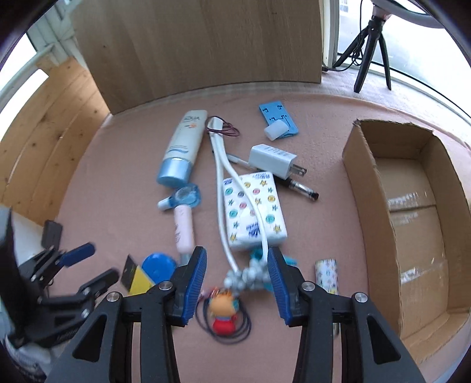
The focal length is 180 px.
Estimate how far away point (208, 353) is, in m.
0.14
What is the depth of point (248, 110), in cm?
25.5
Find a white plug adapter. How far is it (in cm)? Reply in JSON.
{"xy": [272, 161], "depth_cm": 17.8}
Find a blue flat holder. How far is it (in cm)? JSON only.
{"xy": [278, 119], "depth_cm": 21.4}
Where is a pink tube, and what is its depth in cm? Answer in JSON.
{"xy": [184, 225], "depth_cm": 18.0}
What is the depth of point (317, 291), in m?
0.07
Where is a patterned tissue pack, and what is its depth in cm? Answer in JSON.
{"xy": [244, 216], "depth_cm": 15.8}
